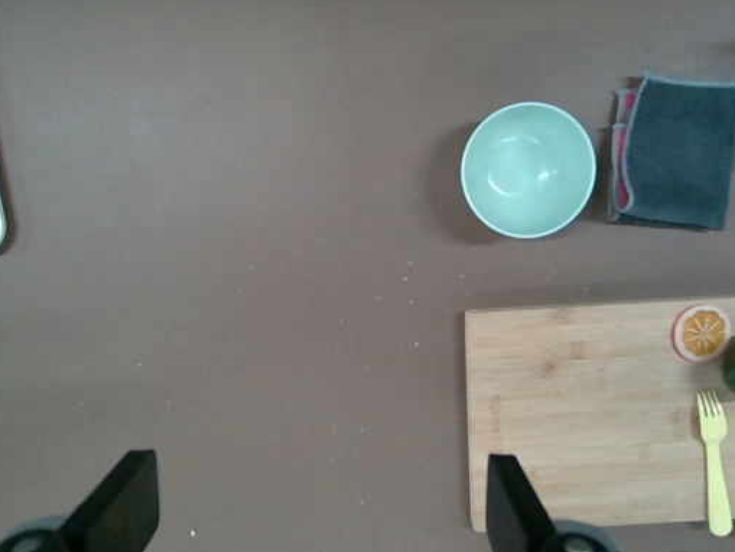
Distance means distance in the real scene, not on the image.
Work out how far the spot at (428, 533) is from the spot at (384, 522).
~4.9 cm
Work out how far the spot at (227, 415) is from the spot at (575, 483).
~36.9 cm
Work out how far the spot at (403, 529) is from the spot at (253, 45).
~52.3 cm
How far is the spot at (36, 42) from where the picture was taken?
The depth is 53.3 cm.
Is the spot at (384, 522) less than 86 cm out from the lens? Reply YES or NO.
YES
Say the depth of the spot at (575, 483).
Somewhere near 58.0 cm.
